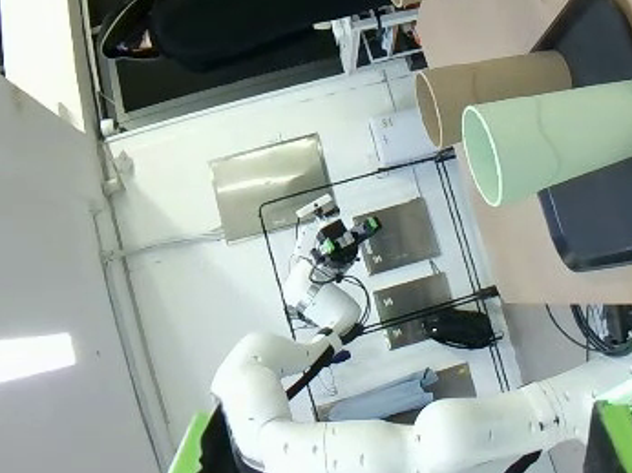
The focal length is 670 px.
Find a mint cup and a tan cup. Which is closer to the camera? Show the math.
Mint cup: at (528, 145), depth: about 51.1 cm
Tan cup: at (448, 90), depth: about 65.4 cm
Comparison: 51.1 < 65.4
Closer to the camera: mint cup
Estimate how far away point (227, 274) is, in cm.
424.9
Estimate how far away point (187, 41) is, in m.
2.423
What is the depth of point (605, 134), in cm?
52.8
